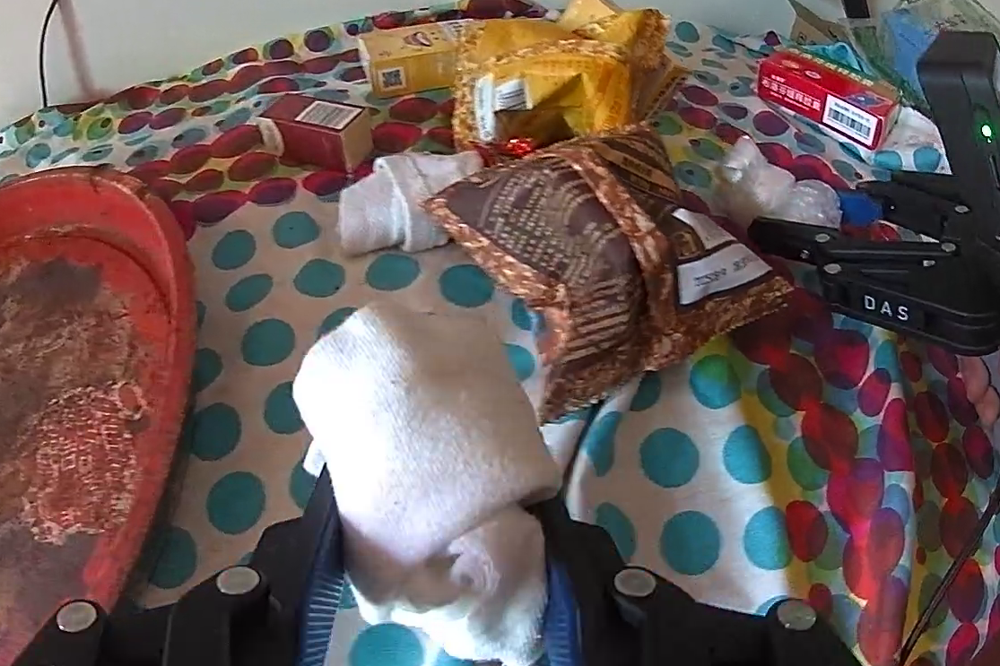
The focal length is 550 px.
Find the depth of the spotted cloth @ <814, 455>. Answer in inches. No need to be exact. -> Approximately 7in.
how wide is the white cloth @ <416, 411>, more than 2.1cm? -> Yes.
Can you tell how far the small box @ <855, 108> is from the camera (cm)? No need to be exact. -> Approximately 28cm.
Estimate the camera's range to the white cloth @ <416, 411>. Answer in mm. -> Approximately 98mm.
